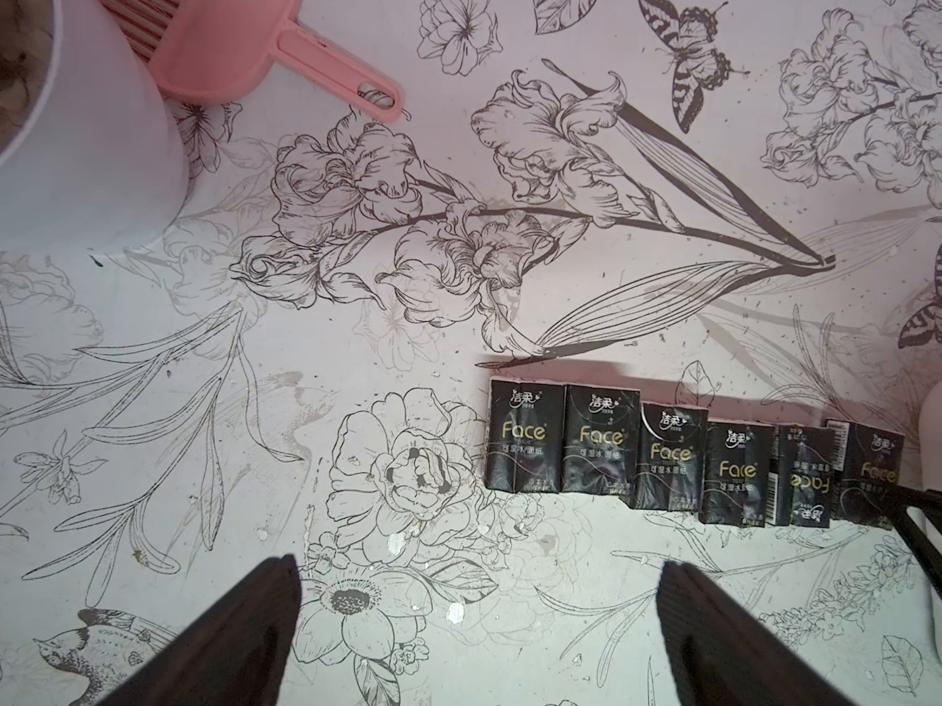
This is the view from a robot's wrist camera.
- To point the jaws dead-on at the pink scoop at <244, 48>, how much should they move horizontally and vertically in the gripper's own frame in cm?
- left 14 cm, up 13 cm
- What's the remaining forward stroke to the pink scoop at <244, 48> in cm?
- about 23 cm
